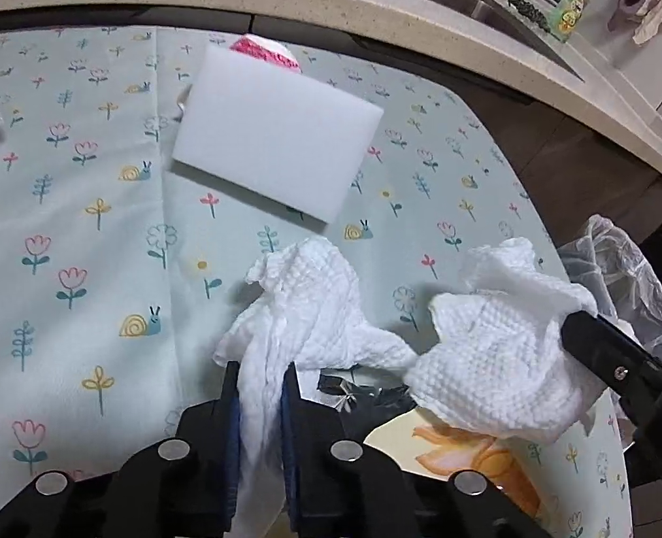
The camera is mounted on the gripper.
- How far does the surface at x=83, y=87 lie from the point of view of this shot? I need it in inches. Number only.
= 9.4
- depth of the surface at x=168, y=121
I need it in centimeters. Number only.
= 24.3
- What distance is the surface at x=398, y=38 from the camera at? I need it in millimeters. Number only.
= 384
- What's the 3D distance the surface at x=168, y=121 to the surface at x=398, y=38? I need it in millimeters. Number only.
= 278
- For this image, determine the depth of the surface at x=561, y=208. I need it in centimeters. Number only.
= 78.1
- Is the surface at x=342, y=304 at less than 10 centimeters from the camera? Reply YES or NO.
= NO
